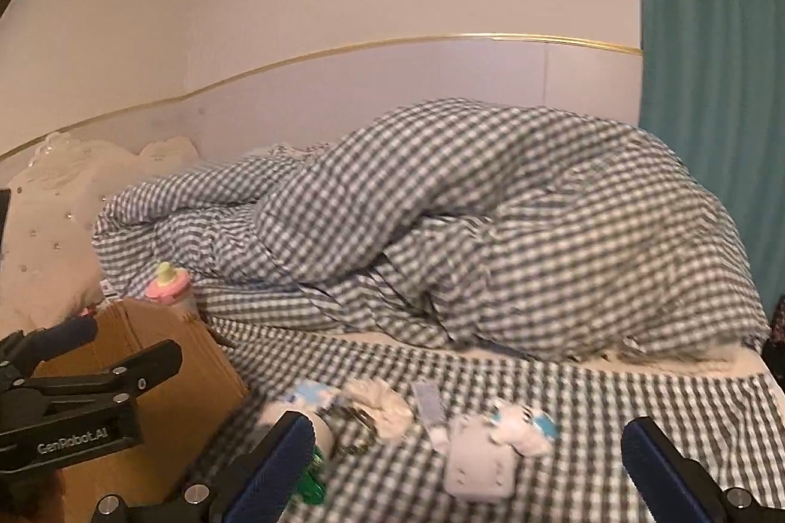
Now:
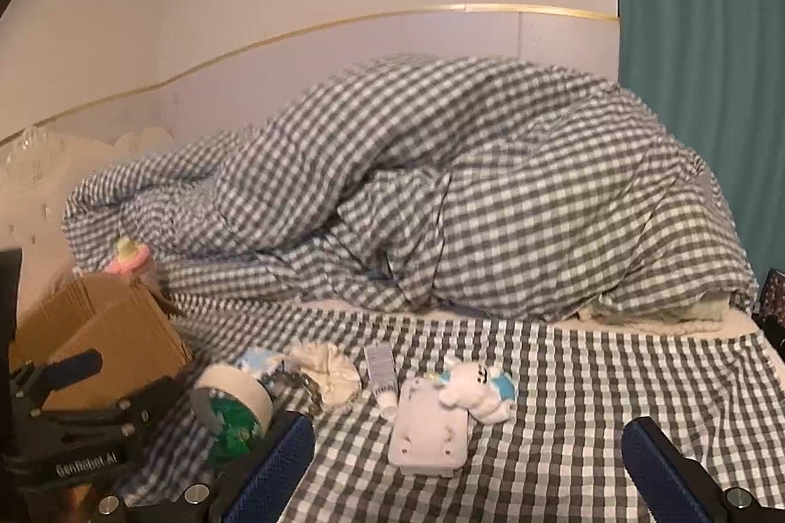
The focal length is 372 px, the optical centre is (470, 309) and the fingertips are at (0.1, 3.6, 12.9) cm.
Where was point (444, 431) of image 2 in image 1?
[494, 465]
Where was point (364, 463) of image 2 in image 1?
[420, 492]
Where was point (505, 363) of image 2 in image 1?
[542, 402]
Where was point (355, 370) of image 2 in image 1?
[407, 406]
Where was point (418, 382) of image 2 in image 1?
[467, 419]
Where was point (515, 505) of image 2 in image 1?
out of view
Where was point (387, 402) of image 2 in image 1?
[440, 437]
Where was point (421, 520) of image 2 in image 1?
out of view
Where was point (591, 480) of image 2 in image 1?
[617, 505]
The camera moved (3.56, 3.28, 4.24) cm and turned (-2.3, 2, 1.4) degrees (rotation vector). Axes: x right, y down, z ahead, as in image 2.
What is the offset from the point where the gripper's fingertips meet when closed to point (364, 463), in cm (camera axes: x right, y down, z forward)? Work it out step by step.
Match in image 1: (420, 492)
Lens distortion: too large to triangulate
Depth by eye ≈ 29.2 cm
Right of the camera ≈ -9.1 cm
Down from the camera ≈ 13.3 cm
Offset = (right, down, depth) - fingertips = (-9.1, 13.3, 29.2) - (0.1, 3.6, 12.9) = (-9.2, 9.7, 16.3) cm
Between the fingers? no
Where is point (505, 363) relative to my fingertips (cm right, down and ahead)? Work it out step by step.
Match in image 1: (542, 402)
Lens distortion: too large to triangulate
Depth by eye ≈ 38.9 cm
Right of the camera = (x - centre x) * depth / focal length = (505 - 470) * 38.9 / 372 = 3.7 cm
Down from the camera = (y - centre y) * depth / focal length = (363 - 309) * 38.9 / 372 = 5.6 cm
Offset = (right, down, depth) - fingertips = (3.7, 5.6, 38.9) - (0.1, 3.6, 12.9) = (3.6, 2.0, 26.0) cm
Between the fingers? no
